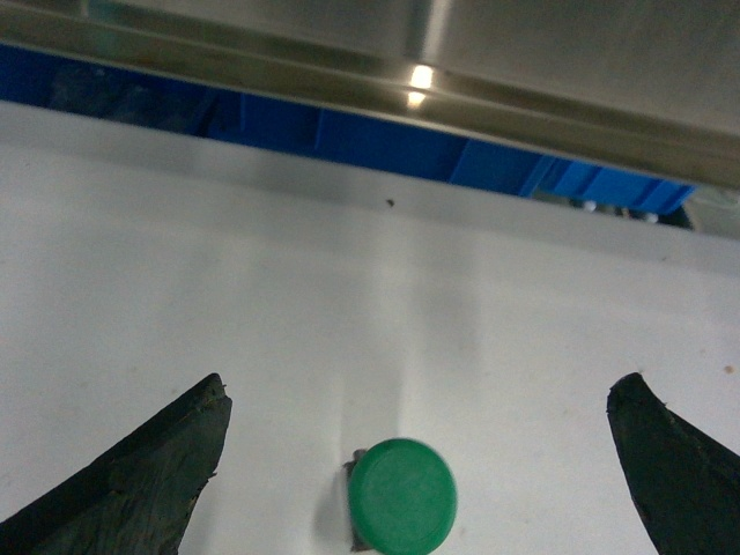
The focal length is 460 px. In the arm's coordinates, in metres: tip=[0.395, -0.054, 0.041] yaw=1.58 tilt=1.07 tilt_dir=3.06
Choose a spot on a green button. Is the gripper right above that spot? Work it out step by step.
Green button: pixel (401, 495)
Where the gripper would land: (376, 452)
Error right in the picture ≈ 0.009 m
Error up in the picture ≈ -0.013 m
Picture right, in the arm's axes = (cos(yaw), sin(yaw)) = (cos(1.58), sin(1.58)) = (-0.009, 1.000)
Picture up, in the arm's axes = (-sin(yaw), cos(yaw)) = (-1.000, -0.009)
Move = error right × picture right + error up × picture up = 0.009 × (-0.009, 1.000) + (-0.013) × (-1.000, -0.009) = (0.013, 0.009) m
Target = tip + move = (0.395, -0.054) + (0.013, 0.009) = (0.408, -0.045) m
Distance to move = √(0.013² + 0.009²) = 0.016 m
Lined up (within 0.02 m)? 0.016 < 0.02, so yes
